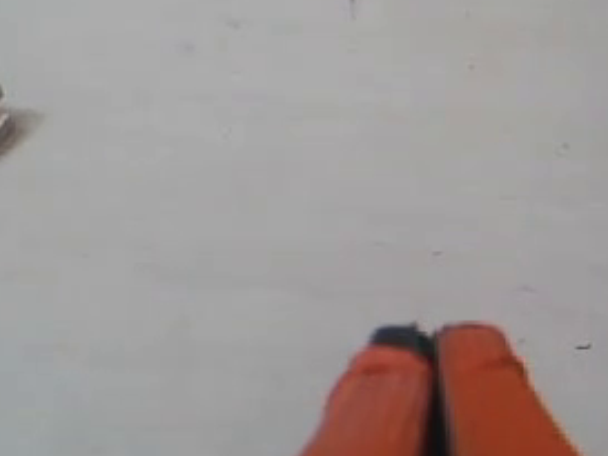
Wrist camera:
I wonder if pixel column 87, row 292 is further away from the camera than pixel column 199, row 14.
No
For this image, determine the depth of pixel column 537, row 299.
About 36.3 cm
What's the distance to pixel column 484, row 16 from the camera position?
About 49.8 cm
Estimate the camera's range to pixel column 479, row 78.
About 46.2 cm
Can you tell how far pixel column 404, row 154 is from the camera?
About 42.8 cm
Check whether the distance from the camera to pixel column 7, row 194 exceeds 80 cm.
No
